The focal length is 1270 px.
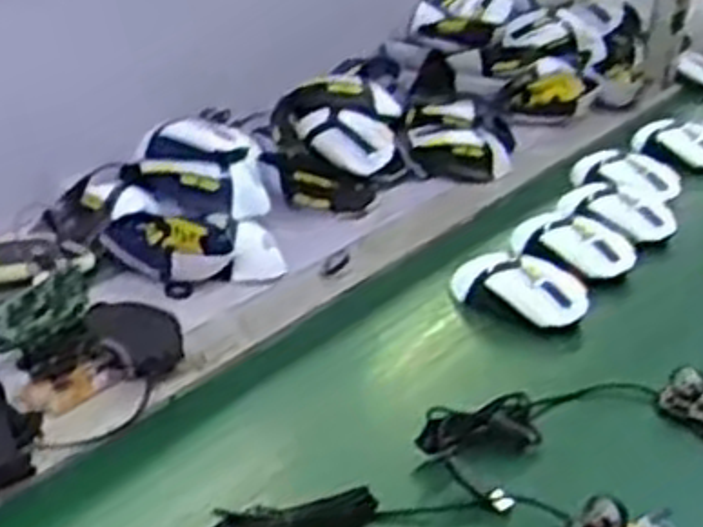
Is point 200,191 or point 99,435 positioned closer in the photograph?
point 99,435

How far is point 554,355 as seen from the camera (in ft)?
3.43

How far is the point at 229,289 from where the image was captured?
1046mm

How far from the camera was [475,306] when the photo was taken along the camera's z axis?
3.471ft

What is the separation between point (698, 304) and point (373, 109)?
384 mm

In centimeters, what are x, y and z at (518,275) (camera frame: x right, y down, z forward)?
(13.6, 1.0, 104.3)

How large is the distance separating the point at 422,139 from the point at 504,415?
532 mm

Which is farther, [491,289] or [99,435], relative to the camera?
[491,289]

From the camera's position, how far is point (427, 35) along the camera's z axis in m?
1.61

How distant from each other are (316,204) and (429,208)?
158 millimetres

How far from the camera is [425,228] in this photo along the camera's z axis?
127.2 centimetres

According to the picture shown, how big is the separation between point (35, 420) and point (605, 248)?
22.13 inches

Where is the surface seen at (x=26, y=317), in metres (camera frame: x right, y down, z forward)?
(-0.230, 0.038, 0.886)

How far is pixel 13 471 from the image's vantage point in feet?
2.48

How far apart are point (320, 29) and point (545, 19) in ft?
1.20

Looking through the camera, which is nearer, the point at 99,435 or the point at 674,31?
the point at 99,435

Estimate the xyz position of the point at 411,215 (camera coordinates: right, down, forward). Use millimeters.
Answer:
(61, -49, 1295)

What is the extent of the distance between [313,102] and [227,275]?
1.058 ft

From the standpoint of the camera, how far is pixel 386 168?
52.35 inches

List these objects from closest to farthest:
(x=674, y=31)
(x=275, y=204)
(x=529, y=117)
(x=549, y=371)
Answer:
(x=549, y=371) < (x=275, y=204) < (x=529, y=117) < (x=674, y=31)

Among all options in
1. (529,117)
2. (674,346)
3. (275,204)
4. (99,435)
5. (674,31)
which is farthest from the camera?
(674,31)

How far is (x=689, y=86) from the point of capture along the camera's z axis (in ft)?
5.86

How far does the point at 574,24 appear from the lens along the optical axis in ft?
5.65
